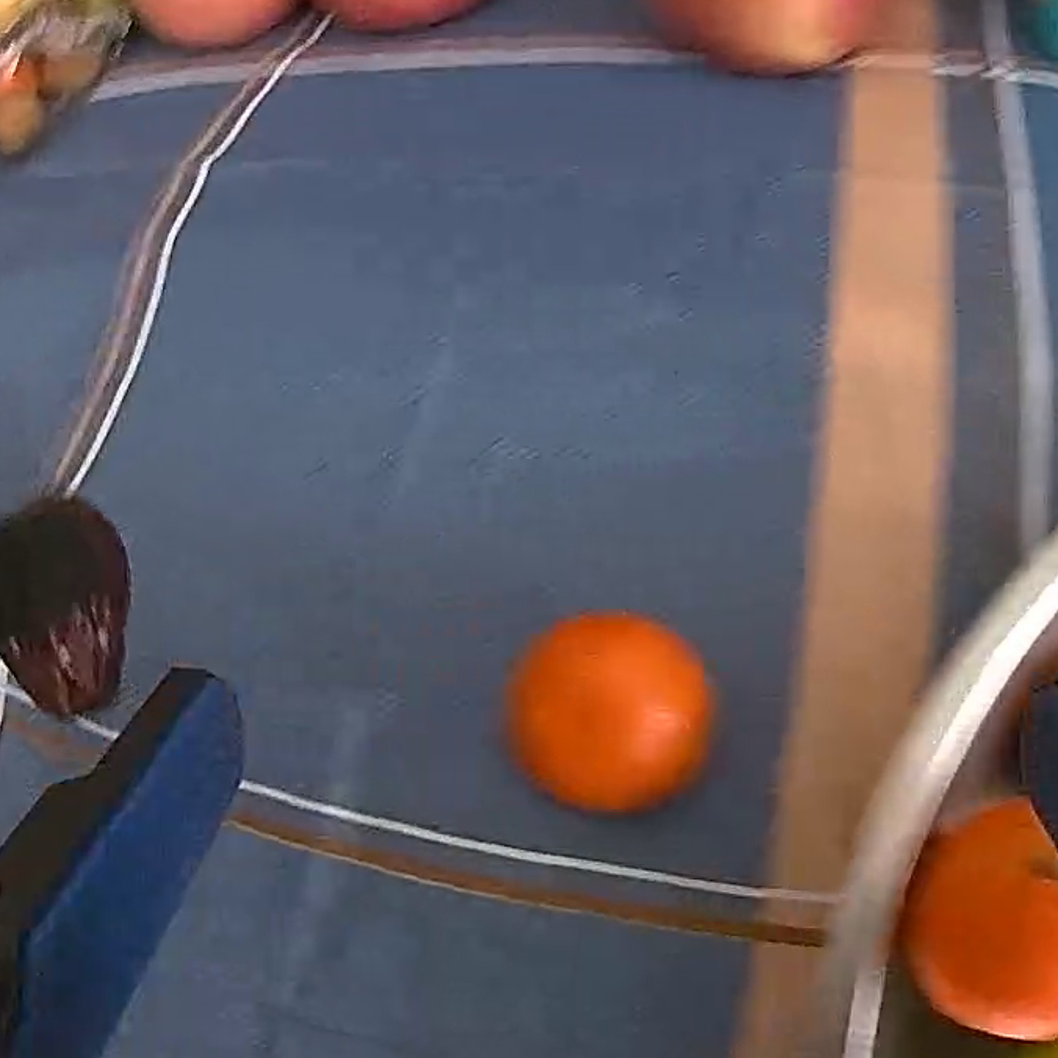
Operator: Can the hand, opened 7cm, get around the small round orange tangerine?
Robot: Yes
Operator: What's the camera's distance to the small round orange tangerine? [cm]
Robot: 15.2
